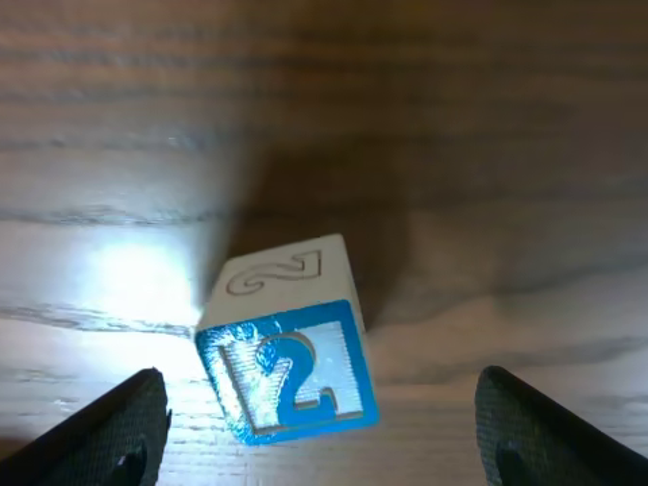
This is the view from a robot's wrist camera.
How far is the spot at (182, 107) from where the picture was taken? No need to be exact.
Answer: 9cm.
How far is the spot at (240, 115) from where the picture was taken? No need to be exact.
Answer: 9cm.
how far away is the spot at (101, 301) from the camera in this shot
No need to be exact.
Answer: 11cm.
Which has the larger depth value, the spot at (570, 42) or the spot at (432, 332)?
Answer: The spot at (432, 332).
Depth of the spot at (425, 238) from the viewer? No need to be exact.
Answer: 11cm.
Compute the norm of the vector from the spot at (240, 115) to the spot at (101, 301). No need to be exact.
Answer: 6cm.
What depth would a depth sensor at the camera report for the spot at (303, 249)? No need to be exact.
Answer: 10cm.
